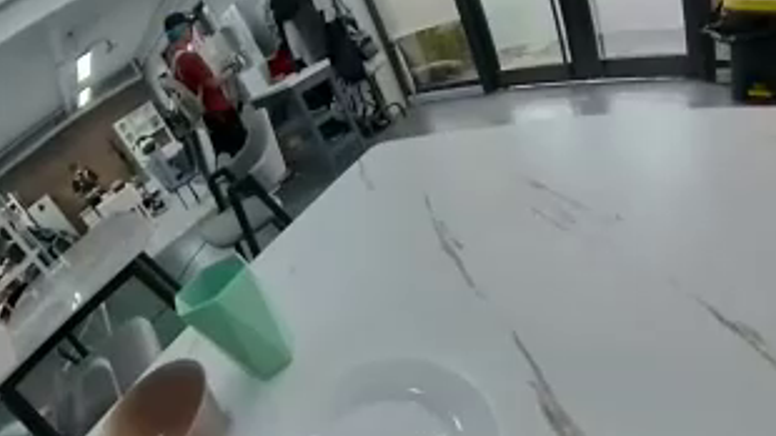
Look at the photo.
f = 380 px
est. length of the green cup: 103 millimetres.
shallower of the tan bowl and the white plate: The white plate.
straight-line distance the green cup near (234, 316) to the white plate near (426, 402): 151 millimetres.
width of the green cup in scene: 54 millimetres.
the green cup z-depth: 271 millimetres.
